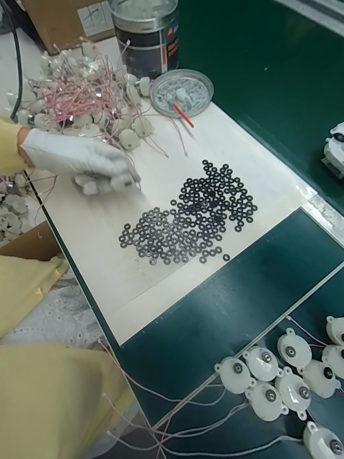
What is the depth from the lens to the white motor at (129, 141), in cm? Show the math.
Edges: (123, 130), (135, 149)
Real size parallel to the image plane ~ 4.1 cm
Size in the image = sqrt((135 - 123)**2 + (149 - 130)**2) = 22 px
Focal length ~ 200 px
Distance from the camera = focal length * real size / size in the image = 200 * 4.1 / 22 = 37.3 cm
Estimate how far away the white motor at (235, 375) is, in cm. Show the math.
Edges: (223, 359), (244, 392)
Real size parallel to the image plane ~ 4.5 cm
Size in the image = sqrt((244 - 223)**2 + (392 - 359)**2) = 39 px
Distance from the camera = focal length * real size / size in the image = 200 * 4.5 / 39 = 23.1 cm
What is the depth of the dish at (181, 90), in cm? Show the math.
Edges: (149, 93), (213, 93)
Real size parallel to the image plane ~ 13.6 cm
Size in the image = 213 - 149 = 64 px
Distance from the camera = focal length * real size / size in the image = 200 * 13.6 / 64 = 42.5 cm
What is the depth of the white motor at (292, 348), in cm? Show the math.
Edges: (279, 337), (309, 362)
Real size parallel to the image plane ~ 4.7 cm
Size in the image = sqrt((309 - 279)**2 + (362 - 337)**2) = 39 px
Distance from the camera = focal length * real size / size in the image = 200 * 4.7 / 39 = 24.1 cm
